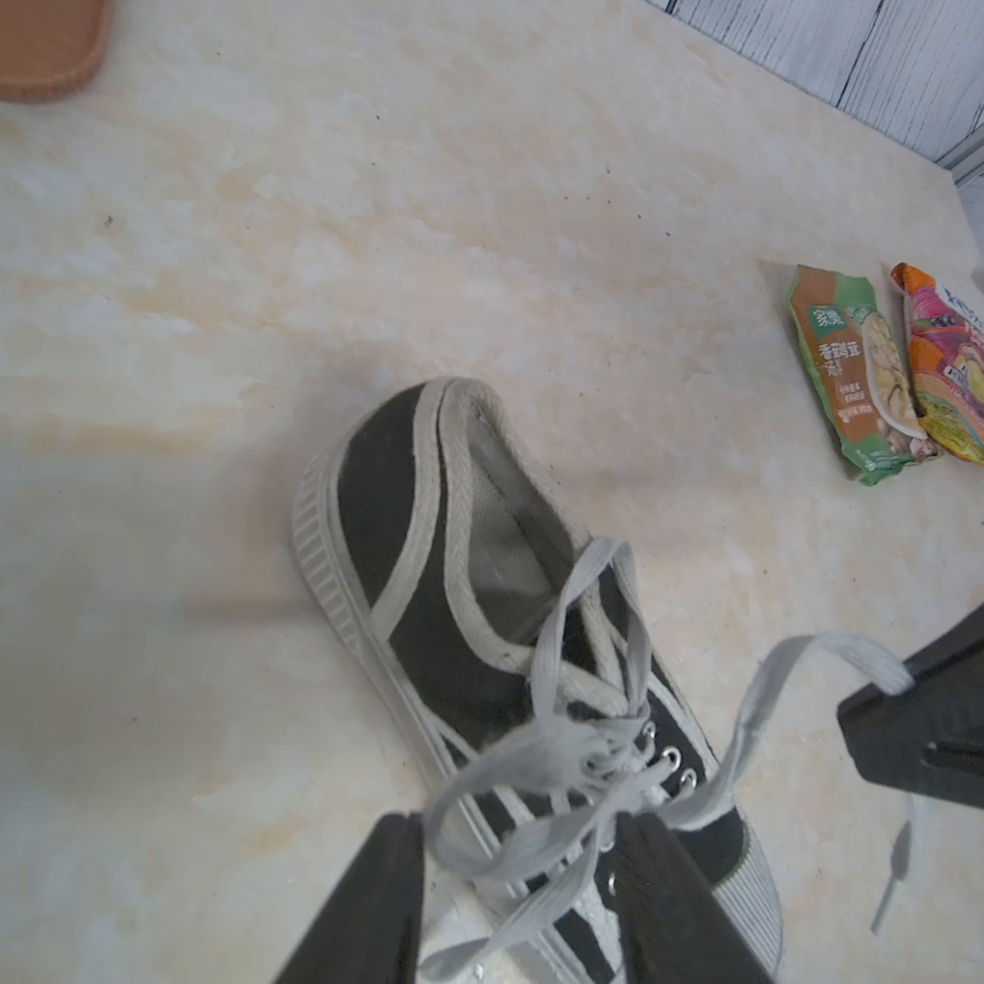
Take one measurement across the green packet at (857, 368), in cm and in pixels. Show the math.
True span: about 14.2 cm
Edge pixels: (817, 269), (898, 470)
Span in pixels = sqrt((898 - 817)^2 + (470 - 269)^2) = 217 px
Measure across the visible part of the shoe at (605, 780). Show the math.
True span: about 20.4 cm
Edge pixels: (307, 582), (776, 893)
Span in pixels = sqrt((776 - 307)^2 + (893 - 582)^2) = 563 px
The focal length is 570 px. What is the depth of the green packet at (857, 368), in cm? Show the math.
Distance = focal length * true span / span in pixels = 570 * 14.2 / 217 = 37.3 cm
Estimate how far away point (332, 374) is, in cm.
22.7
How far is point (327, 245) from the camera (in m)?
0.243
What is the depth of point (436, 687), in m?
0.162
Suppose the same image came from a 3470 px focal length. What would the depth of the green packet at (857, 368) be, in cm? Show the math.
Distance = focal length * true span / span in pixels = 3470 * 14.2 / 217 = 227.1 cm
